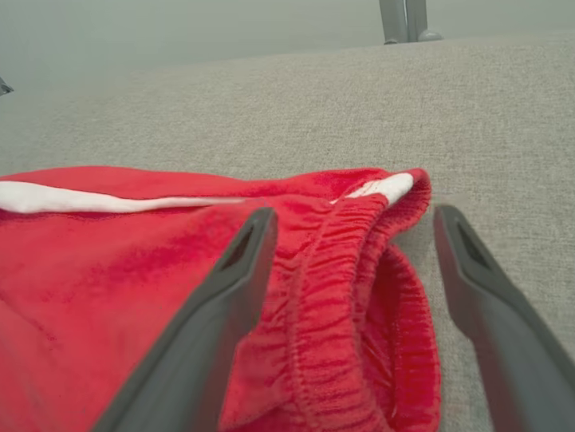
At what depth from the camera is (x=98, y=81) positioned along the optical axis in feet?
1.49

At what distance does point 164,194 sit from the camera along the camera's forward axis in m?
0.21

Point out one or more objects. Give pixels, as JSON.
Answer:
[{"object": "gathered waistband", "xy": [340, 331]}]

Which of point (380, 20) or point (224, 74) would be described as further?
point (380, 20)

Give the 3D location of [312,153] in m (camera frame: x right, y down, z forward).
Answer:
(0.015, -0.037, 0.233)

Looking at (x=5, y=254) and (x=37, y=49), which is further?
(x=37, y=49)

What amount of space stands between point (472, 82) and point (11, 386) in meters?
0.29

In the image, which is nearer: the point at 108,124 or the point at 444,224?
the point at 444,224

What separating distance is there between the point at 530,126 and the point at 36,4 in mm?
953

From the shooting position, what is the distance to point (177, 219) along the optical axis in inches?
7.42

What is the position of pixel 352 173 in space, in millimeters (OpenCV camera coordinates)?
(30, -19, 175)

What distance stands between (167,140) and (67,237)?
10.5 cm

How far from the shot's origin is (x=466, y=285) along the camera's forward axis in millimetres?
79

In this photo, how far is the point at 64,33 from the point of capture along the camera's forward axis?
83.8 centimetres

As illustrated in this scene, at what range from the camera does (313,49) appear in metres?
0.67

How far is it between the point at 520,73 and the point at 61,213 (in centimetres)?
29.4

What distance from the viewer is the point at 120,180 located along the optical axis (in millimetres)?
236

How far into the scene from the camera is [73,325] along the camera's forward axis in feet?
0.59
